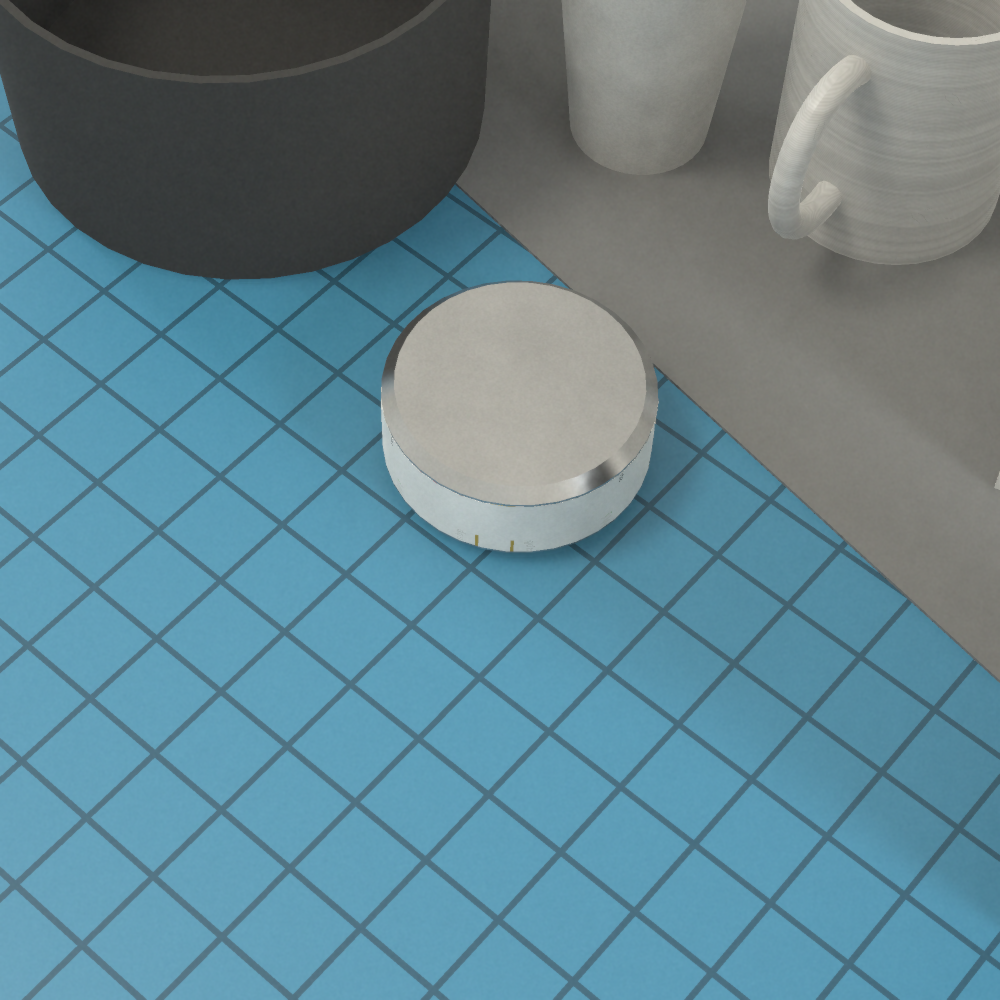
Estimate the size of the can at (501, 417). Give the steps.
True span ≈ 8.3 cm
Edge pixels: (382, 417), (655, 417)
Span in pixels = 655 − 382 = 273 px
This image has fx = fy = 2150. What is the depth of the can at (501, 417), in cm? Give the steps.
Depth = focal length × true span / span in pixels = 2150 × 8.3 / 273 = 65.4 cm
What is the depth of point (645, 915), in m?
0.599
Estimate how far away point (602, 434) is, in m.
0.645
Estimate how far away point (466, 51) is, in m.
0.693
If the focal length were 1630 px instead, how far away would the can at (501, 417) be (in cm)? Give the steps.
Depth = focal length × true span / span in pixels = 1630 × 8.3 / 273 = 49.6 cm
